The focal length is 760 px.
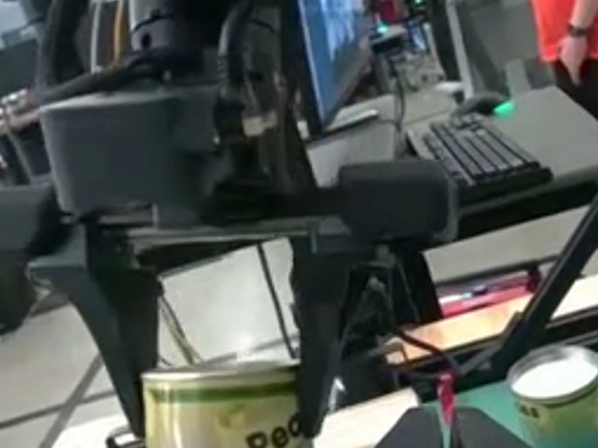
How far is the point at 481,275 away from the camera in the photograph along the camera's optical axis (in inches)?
79.97

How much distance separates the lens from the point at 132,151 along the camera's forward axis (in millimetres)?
236

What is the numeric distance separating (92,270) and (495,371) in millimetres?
503

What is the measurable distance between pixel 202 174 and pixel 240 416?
0.293ft

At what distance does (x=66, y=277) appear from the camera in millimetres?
293

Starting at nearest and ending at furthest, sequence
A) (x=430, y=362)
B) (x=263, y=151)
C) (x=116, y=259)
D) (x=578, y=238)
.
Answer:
(x=263, y=151) → (x=116, y=259) → (x=578, y=238) → (x=430, y=362)

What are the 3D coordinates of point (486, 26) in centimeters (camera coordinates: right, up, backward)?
(87.3, 90.5, -355.7)

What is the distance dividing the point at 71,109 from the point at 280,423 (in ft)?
0.421

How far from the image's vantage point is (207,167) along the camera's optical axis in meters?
0.238

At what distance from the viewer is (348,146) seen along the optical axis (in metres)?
1.333

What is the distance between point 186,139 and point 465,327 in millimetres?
658

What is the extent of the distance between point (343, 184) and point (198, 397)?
3.59 inches

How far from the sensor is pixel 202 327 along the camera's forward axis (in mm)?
3187

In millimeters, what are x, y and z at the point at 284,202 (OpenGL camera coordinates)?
(-5, 7, -292)

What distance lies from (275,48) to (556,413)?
1.118 ft

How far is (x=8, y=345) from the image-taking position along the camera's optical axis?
4.324 metres

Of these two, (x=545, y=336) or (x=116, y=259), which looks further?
(x=545, y=336)

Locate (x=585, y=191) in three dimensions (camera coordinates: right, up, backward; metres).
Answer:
(0.392, 0.046, -1.018)

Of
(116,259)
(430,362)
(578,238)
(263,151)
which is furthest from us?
(430,362)

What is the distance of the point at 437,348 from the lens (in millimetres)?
807

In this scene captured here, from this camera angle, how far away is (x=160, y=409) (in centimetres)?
27.7

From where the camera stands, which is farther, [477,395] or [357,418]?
[477,395]

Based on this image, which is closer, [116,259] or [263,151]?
[263,151]
